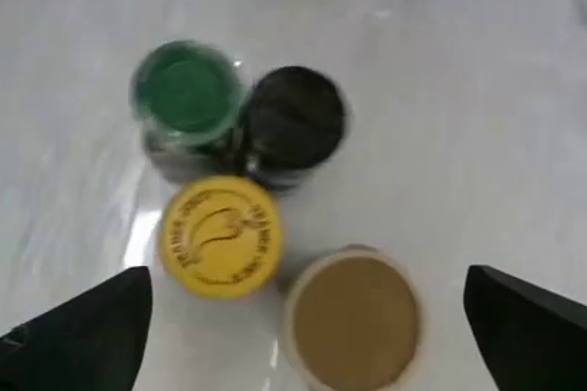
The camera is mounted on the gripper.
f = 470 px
Prompt: When pixel columns are numbered from the left, which object has the smaller column index, the green-lidded jar at (186,85) or the tan-lidded jar at (353,308)?
Response: the green-lidded jar

Prompt: If a scanner bar swept this photo starting at its right side, which would it pass over later, the tan-lidded jar at (353,308) or the green-lidded jar at (186,85)?
Response: the green-lidded jar

